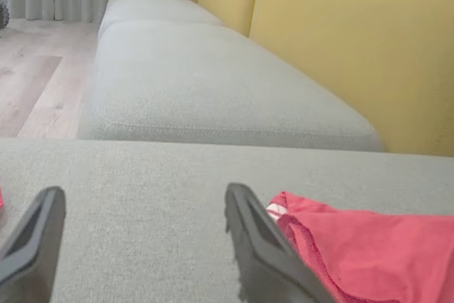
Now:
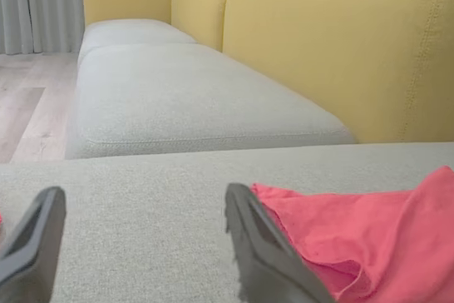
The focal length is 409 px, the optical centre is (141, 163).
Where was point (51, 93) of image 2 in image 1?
[68, 63]
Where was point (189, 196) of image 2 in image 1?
[210, 196]
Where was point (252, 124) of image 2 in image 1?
[277, 119]
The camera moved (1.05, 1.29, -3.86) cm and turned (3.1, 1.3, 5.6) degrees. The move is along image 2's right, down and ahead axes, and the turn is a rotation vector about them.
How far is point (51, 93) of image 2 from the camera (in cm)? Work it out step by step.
In image 1: (68, 63)
Lens distortion: small
Corrected for the turn = (68, 63) rotated by (-3.1, -1.3, -5.6) degrees = (51, 94)
Parallax in y = 94 - 93 = 1 px, too small to triangulate
Depth ~ 236.8 cm
